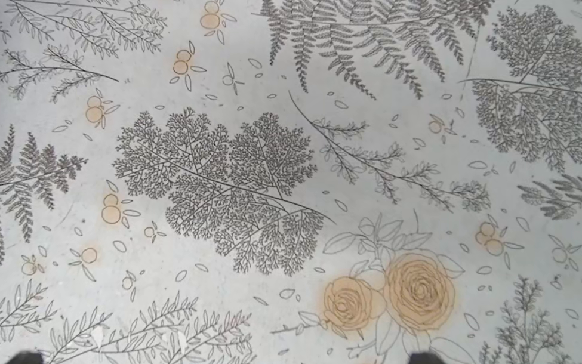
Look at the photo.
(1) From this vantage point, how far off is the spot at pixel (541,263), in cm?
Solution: It's about 25.9 cm away.
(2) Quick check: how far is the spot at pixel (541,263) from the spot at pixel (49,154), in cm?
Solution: I get 29.1 cm.
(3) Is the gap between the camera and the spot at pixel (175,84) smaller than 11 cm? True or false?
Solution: False.
